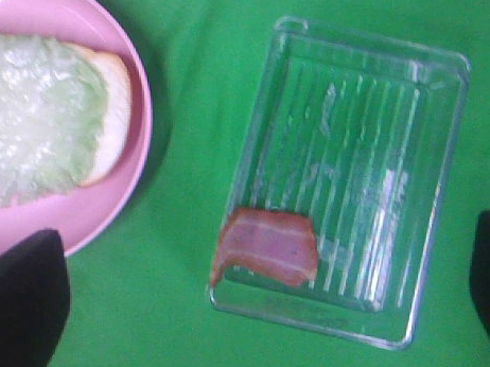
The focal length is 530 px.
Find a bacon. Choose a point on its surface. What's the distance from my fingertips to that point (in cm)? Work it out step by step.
Where the fingertips would meet: pixel (261, 258), depth ≈ 12.0 cm
Bacon: pixel (273, 243), depth ≈ 37.5 cm
Forward = object depth - fingertip depth = 37.5 - 12.0 = 25.5 cm
Right of the fingertips ≈ 0.9 cm
Down from the fingertips ≈ 5.5 cm
Straight-line distance = √(forward² + right² + down²) = √(25.5² + 0.9² + 5.5²) = 26.1 cm
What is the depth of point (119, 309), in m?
0.375
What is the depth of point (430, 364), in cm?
38.2
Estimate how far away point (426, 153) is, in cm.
39.0
